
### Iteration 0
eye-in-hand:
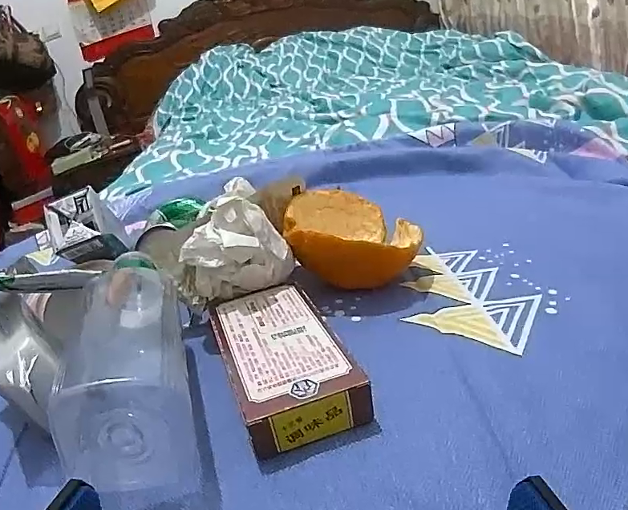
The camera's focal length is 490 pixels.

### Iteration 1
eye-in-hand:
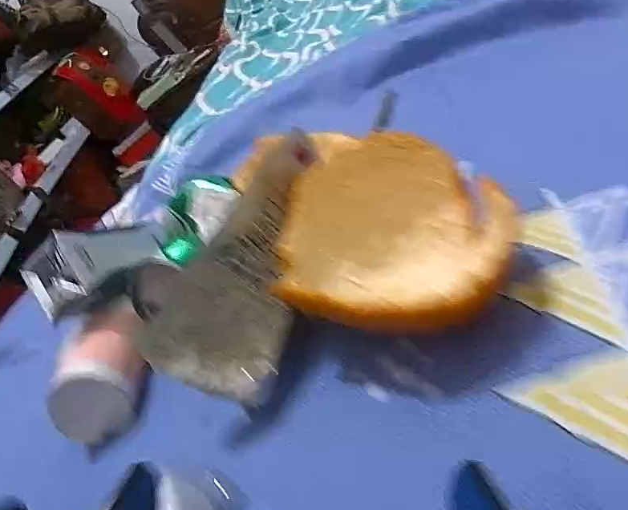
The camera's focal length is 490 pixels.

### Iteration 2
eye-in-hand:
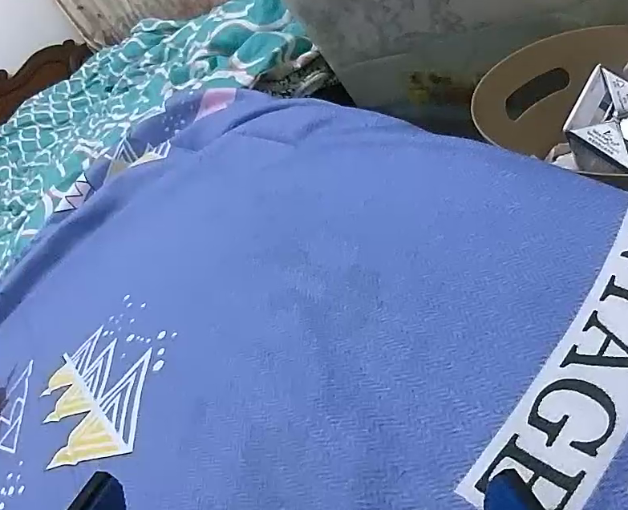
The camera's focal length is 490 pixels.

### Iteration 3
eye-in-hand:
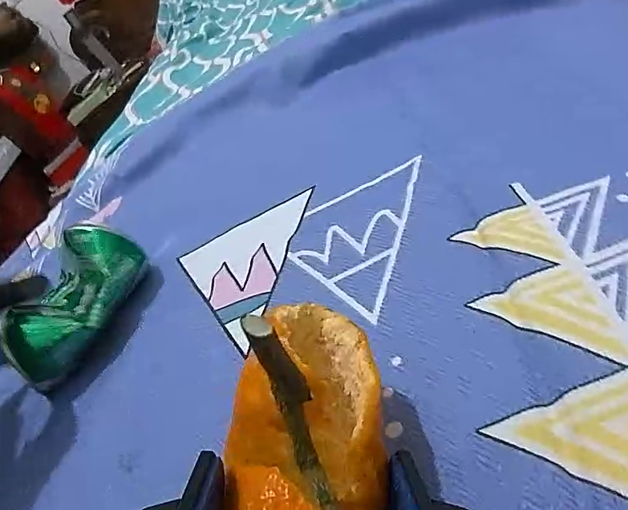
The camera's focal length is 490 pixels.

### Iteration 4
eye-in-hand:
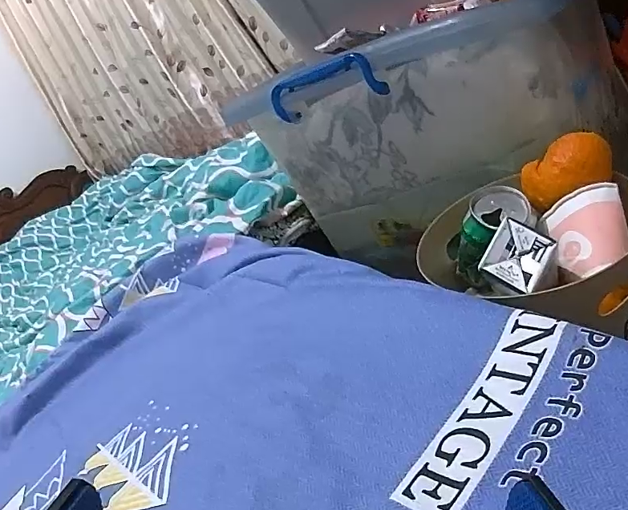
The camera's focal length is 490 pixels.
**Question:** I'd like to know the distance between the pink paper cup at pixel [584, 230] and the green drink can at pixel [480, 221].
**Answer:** Looks like 3.5 inches.

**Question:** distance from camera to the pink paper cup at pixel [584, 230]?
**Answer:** Roughly 14.2 inches from the viewpoint.

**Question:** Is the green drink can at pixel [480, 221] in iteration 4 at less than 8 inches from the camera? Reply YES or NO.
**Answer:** NO

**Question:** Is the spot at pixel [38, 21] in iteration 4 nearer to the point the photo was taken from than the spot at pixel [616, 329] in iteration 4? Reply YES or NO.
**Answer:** NO

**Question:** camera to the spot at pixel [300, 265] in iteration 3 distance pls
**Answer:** The spot at pixel [300, 265] in iteration 3 sits about 8.9 inches away.

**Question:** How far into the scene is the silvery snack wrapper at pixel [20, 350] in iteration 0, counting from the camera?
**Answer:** It's 8.8 inches away.

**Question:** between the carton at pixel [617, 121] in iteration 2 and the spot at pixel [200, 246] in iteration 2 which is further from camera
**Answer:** That would be the spot at pixel [200, 246] in iteration 2.

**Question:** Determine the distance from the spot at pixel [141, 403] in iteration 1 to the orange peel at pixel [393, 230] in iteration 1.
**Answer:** About 7.5 inches, straight-line.

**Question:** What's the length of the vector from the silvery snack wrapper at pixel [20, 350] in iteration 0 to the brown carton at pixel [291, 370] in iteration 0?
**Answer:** approx 5.7 inches

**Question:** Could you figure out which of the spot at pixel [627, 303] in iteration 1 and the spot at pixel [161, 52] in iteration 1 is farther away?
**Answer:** I think the spot at pixel [161, 52] in iteration 1.

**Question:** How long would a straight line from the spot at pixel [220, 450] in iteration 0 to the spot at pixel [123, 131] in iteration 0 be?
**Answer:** It's about 90.7 inches.

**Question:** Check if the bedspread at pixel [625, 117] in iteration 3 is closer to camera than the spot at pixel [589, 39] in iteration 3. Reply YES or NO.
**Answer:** YES

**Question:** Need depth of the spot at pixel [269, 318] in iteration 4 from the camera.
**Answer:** 17.2 inches.

